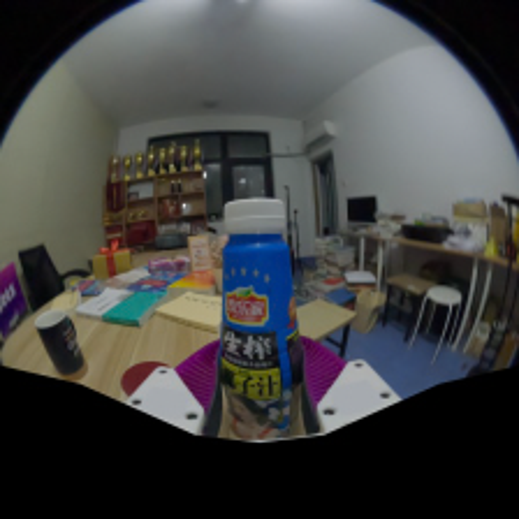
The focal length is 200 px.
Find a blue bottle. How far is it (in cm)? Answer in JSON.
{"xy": [260, 346], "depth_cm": 9.5}
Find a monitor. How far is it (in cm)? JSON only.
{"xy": [362, 209], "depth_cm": 241.8}
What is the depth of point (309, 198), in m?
3.858
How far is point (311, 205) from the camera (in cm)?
389.5
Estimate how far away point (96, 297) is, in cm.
47.7
